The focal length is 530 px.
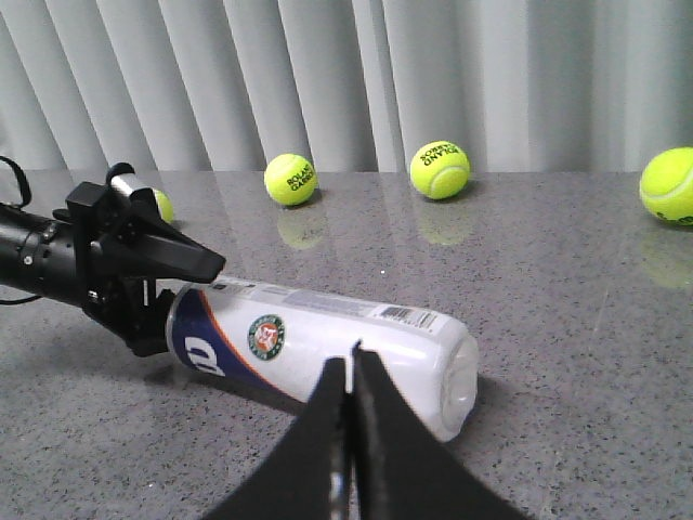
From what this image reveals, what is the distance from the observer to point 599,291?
0.418 meters

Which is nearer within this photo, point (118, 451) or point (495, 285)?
point (118, 451)

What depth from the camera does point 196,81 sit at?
86.5 cm

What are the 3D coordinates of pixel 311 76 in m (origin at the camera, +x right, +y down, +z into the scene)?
(-0.044, -0.240, 0.749)

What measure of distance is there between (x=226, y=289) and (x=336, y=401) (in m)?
0.292

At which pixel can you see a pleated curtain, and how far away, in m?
[357, 77], 0.729 m

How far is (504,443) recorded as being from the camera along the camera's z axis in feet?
1.007

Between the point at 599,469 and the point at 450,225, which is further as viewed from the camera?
the point at 450,225

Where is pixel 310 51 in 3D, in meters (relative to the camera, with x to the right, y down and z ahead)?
(-0.045, -0.266, 0.727)

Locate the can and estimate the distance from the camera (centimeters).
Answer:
(412,351), 28.5 centimeters

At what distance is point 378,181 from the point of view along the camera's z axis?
2.418 ft

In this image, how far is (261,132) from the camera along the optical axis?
2.810 feet

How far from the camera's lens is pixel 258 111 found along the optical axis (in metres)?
0.836

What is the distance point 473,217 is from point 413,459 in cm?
52.6

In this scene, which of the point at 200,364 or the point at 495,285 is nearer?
the point at 200,364

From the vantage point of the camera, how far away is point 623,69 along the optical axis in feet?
1.907

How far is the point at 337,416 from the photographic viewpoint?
0.284 ft

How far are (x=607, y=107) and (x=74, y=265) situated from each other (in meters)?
0.568

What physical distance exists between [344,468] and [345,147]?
2.435ft
